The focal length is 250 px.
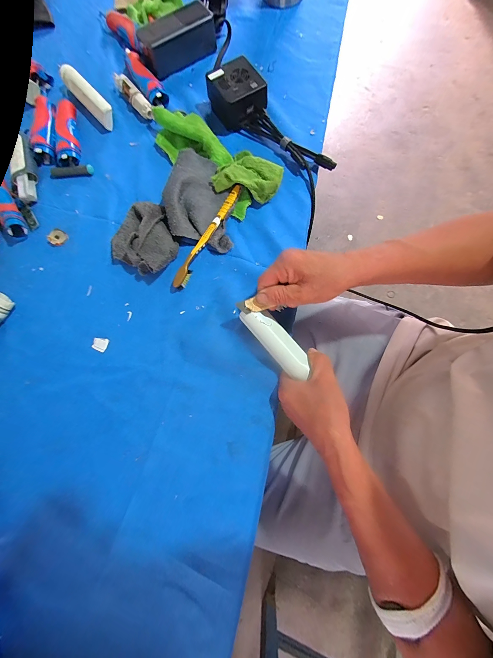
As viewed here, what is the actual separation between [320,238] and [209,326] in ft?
2.888

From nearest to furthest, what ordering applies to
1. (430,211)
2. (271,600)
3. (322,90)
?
(322,90) → (271,600) → (430,211)

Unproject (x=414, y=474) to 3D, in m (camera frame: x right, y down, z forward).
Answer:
(0.191, 0.166, 0.290)

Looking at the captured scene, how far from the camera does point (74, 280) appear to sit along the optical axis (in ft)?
1.264

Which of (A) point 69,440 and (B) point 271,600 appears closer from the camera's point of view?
(A) point 69,440

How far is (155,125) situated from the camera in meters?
0.436

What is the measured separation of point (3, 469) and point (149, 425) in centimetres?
20.0

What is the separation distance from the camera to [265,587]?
0.822m

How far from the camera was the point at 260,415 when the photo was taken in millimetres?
336

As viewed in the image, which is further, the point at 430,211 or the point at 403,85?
the point at 403,85

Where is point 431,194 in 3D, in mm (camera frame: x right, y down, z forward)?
(775, -562, 1065)

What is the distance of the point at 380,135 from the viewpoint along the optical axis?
1135mm

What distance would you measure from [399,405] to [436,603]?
7.37 inches

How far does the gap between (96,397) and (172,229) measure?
0.259 metres

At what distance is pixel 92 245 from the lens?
39.6cm

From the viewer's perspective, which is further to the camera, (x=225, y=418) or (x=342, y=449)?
(x=225, y=418)

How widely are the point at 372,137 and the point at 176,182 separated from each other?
3.942 ft

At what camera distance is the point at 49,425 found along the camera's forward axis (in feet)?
1.119

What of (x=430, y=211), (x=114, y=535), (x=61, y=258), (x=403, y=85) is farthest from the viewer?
(x=403, y=85)

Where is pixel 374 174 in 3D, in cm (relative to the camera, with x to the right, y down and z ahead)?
(56.0, -67.6, 111.2)

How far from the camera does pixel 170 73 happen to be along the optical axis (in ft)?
1.531

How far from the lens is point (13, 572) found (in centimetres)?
30.5

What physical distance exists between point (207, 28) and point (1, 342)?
613mm
